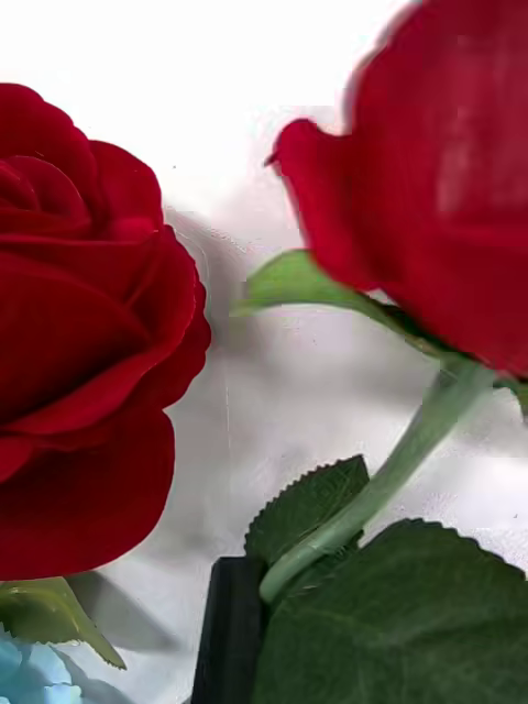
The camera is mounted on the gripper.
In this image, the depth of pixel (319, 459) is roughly 4.1 inches.
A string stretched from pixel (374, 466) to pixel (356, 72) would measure 3.4 inches.
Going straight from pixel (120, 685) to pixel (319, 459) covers 3.7 inches.
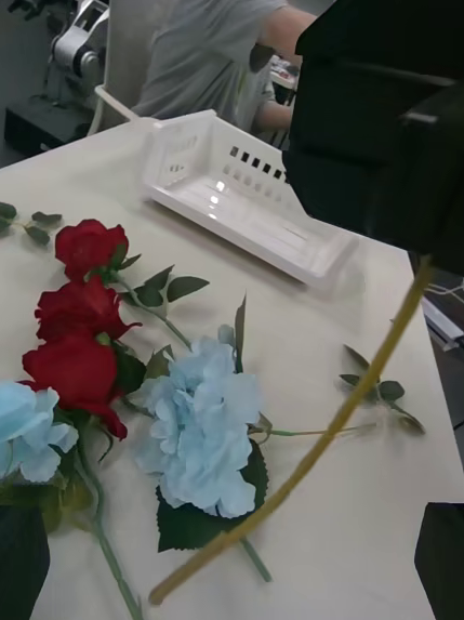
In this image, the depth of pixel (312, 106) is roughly 5.1 inches.
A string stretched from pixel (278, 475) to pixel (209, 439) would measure 4.8 inches.
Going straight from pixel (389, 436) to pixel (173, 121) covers 22.8 inches.
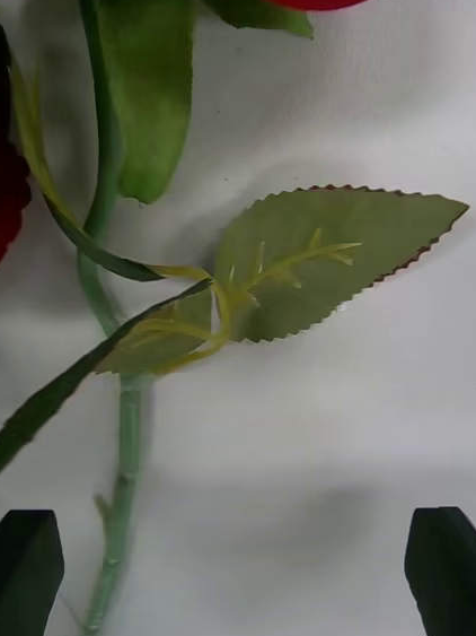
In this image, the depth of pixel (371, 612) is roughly 5.6 inches.
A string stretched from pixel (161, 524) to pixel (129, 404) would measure 1.7 inches.
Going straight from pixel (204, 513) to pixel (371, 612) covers 2.5 inches.
